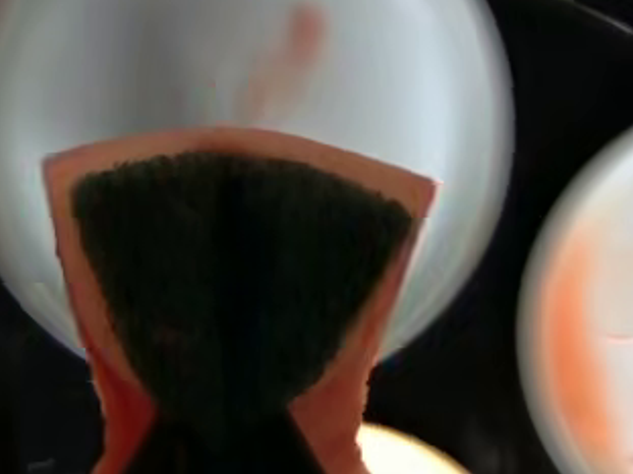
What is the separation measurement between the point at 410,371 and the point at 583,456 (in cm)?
7.2

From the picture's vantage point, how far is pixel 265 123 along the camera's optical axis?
23.6 cm

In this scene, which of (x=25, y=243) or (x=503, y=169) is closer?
(x=25, y=243)

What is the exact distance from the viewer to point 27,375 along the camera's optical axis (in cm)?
22.9

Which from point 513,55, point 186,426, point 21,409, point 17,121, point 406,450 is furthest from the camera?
point 513,55

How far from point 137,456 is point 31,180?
0.161 meters

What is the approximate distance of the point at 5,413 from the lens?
227 mm

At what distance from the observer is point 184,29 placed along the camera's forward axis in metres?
0.222

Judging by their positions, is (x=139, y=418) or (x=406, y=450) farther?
(x=406, y=450)

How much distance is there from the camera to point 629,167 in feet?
0.885

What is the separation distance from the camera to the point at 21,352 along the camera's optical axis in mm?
228

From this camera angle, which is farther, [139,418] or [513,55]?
[513,55]

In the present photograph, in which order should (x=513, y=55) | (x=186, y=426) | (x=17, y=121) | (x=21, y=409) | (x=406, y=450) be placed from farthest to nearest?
1. (x=513, y=55)
2. (x=406, y=450)
3. (x=21, y=409)
4. (x=17, y=121)
5. (x=186, y=426)

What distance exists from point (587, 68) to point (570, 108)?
18mm

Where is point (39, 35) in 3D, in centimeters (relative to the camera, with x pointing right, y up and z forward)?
(-9.0, 6.6, 20.2)

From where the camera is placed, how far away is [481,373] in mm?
272

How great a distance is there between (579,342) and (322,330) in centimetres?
20.7

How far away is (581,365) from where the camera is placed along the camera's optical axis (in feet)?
0.895

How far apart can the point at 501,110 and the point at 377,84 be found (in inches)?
1.84

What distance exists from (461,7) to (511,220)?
8.7cm

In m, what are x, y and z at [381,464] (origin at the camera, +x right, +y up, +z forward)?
(0.022, -0.083, 0.252)

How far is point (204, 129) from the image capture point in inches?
9.04

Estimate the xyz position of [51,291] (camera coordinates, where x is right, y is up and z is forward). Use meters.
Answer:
(-0.087, -0.018, 0.208)
